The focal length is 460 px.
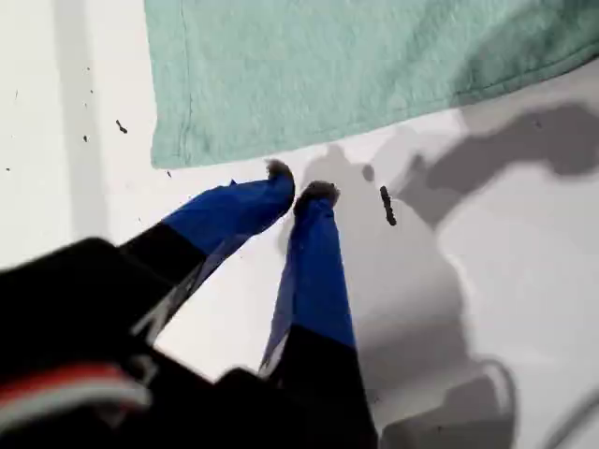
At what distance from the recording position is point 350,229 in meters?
0.190

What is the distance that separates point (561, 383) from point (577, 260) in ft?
0.144

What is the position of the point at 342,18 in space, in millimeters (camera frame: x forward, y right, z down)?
(178, 17, -80)

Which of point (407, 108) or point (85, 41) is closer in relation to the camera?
point (407, 108)

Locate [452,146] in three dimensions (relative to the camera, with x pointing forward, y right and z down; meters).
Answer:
(0.166, 0.056, -0.028)

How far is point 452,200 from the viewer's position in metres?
0.169

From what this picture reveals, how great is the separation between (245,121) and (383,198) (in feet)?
0.235

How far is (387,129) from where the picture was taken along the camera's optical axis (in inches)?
6.92

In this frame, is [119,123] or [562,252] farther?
[119,123]

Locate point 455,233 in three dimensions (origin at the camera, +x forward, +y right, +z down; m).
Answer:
(0.170, 0.059, 0.003)

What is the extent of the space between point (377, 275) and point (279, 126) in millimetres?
76

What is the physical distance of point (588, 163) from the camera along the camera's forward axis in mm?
147

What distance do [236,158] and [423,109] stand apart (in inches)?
3.38

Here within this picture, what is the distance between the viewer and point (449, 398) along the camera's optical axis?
180 millimetres

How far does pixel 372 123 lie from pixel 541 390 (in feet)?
0.375

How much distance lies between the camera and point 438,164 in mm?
169

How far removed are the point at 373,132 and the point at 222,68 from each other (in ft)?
0.255

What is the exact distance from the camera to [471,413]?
17.7cm

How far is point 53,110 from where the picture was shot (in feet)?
0.866

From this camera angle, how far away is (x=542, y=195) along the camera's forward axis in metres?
0.155
